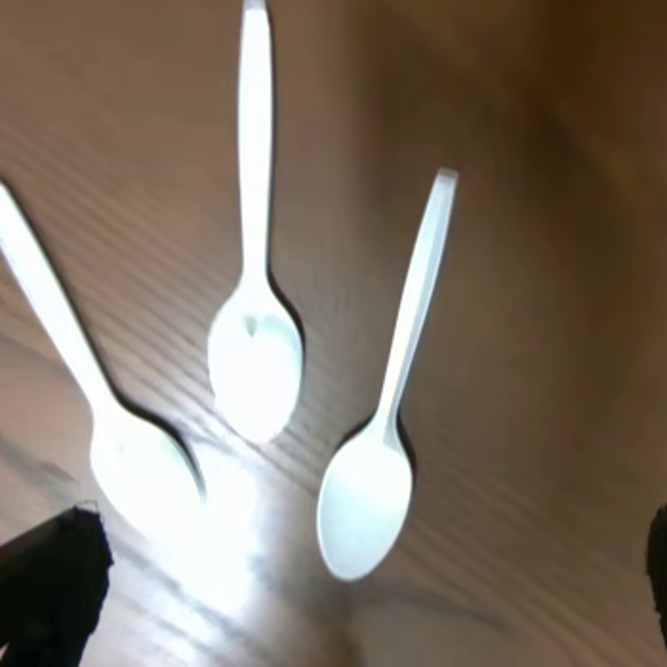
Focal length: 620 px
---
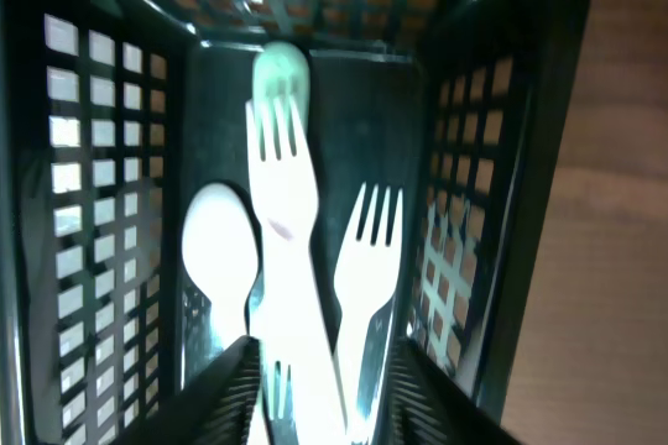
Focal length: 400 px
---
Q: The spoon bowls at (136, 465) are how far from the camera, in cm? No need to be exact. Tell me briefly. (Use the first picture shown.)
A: It's 26 cm away.
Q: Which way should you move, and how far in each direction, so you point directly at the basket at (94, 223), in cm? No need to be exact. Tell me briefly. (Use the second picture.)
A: Approximately 7 cm left and 2 cm up.
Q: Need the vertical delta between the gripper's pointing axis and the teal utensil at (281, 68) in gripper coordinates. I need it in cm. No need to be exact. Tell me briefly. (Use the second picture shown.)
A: Around 6 cm up, I think.
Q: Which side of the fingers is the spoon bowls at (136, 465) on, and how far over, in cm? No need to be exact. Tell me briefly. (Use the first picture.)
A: 10 cm left.
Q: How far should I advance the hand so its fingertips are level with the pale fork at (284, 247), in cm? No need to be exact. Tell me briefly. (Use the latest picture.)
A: Roughly 7 cm ahead of the tips.
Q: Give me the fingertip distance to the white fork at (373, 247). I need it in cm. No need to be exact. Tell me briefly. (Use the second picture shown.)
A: I'd put it at 8 cm.
